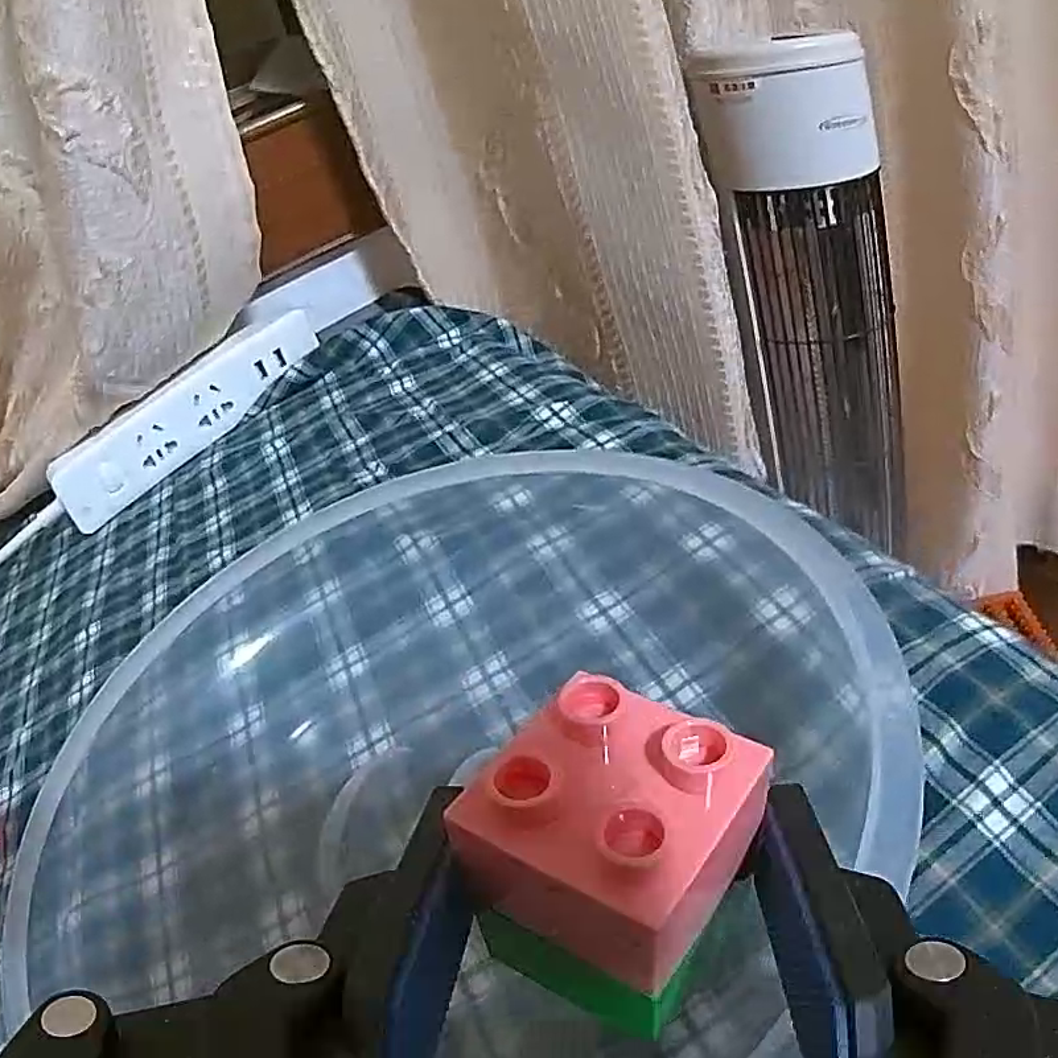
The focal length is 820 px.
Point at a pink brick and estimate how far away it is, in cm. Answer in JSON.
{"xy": [608, 824], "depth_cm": 9.8}
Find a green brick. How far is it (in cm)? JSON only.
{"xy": [513, 945], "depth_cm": 11.2}
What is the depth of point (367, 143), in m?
0.45
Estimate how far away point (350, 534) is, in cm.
25.3
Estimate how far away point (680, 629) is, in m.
0.22
